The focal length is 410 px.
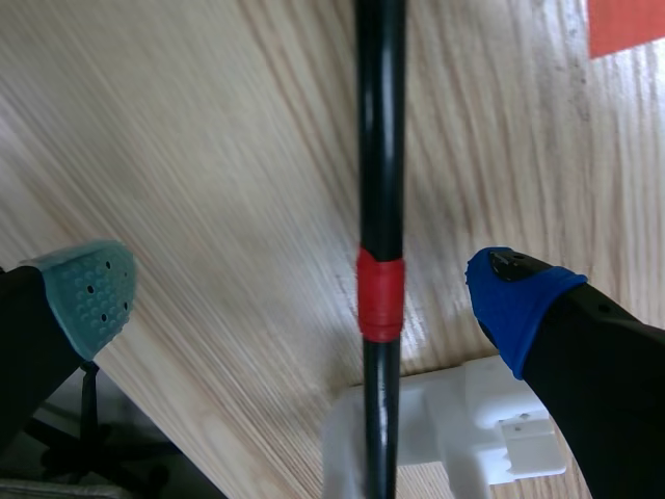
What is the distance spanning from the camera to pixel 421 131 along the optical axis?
0.381 feet

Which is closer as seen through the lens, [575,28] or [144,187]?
[575,28]

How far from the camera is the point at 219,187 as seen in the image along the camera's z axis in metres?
0.13

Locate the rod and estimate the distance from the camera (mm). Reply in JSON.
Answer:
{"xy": [381, 156], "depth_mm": 99}

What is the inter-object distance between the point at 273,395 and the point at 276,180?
103mm

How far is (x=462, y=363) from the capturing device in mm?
162

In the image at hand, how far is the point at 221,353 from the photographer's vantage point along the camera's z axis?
0.559 ft

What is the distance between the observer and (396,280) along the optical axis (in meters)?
0.11

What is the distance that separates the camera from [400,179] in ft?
0.34

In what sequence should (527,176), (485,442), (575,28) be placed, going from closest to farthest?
(575,28) < (527,176) < (485,442)

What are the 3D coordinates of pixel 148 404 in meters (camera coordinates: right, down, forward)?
(-0.089, 0.073, 0.188)

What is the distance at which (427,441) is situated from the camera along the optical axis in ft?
0.51

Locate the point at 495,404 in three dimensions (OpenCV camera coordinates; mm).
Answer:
(55, 55, 142)

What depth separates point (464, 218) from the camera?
12.9 cm

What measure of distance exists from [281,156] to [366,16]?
0.160 ft

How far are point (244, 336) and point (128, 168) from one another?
0.251 feet

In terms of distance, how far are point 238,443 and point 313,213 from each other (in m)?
0.14

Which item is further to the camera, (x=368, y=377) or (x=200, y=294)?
(x=200, y=294)
